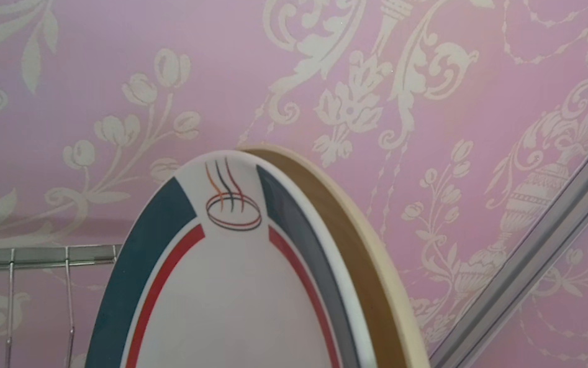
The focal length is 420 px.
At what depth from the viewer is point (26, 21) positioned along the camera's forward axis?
0.24 metres

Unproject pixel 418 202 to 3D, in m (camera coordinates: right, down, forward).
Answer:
(0.126, 0.017, 0.408)

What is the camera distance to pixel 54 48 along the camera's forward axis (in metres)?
0.25

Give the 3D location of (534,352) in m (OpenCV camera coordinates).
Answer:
(0.305, 0.199, 0.503)

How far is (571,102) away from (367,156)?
218 millimetres

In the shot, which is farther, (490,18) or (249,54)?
(490,18)

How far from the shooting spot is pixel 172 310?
0.20m

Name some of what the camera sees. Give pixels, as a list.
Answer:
- cream plate (393, 299)
- teal-rimmed plate (213, 350)

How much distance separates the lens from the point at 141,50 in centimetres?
26.4

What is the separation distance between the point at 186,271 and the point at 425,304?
41.5cm

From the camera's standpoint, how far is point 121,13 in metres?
0.25

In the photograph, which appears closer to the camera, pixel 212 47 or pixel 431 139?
pixel 212 47

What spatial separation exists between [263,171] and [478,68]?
0.876 feet

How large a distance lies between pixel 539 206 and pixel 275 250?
1.451 ft

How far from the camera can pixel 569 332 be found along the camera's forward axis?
468 mm

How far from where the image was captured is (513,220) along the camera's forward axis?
47.1 centimetres

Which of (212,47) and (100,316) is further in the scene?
(212,47)

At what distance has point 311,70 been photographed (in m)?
0.30
